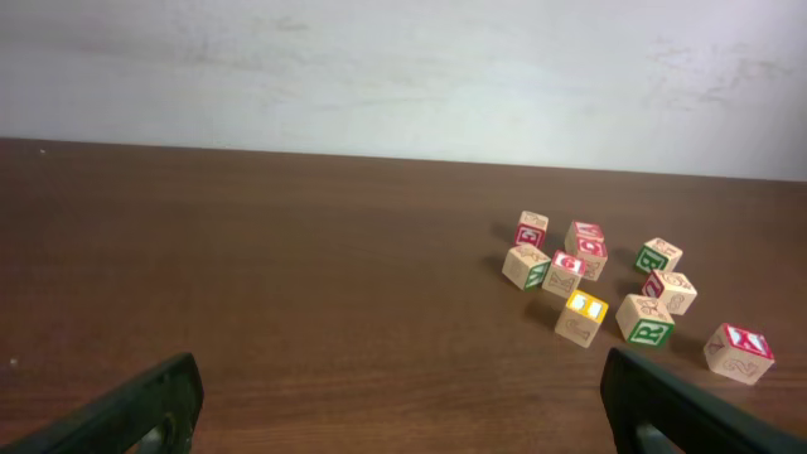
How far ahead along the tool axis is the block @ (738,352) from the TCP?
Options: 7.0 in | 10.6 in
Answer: 7.0 in
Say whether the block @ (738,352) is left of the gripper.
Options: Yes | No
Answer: No
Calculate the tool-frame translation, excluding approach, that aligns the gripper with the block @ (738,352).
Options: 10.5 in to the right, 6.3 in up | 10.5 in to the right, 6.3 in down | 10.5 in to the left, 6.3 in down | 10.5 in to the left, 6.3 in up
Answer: 10.5 in to the right, 6.3 in down
